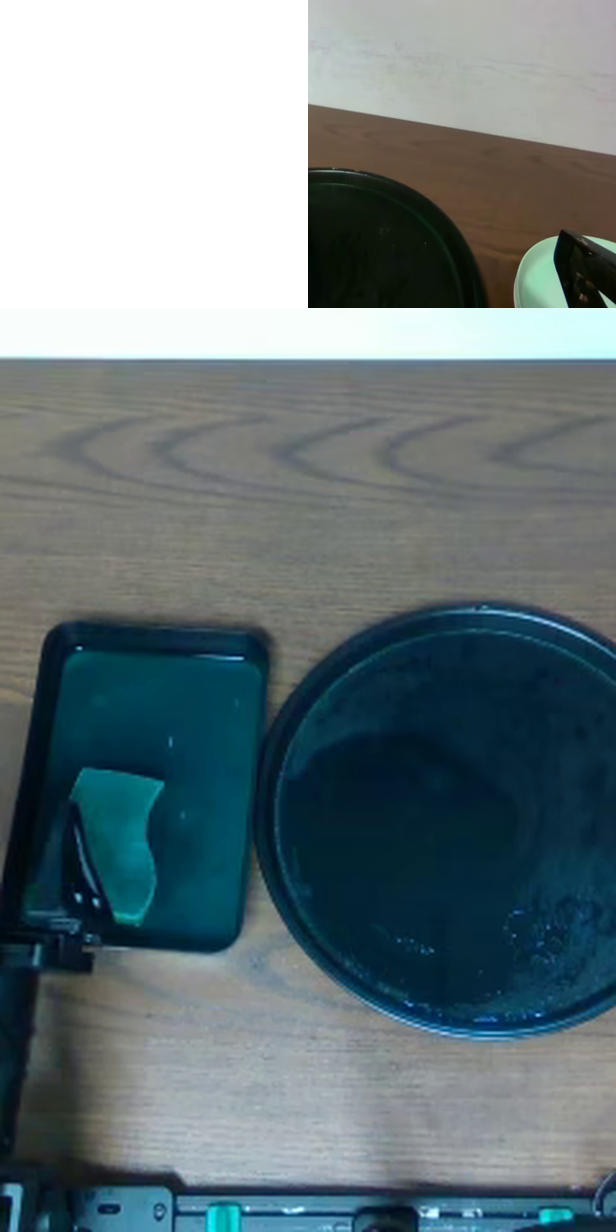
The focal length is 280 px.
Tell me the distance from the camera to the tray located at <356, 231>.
Maybe 0.310 m.
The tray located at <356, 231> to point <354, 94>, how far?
Looks like 0.408 m.
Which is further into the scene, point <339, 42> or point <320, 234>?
Point <339, 42>, I'd say.
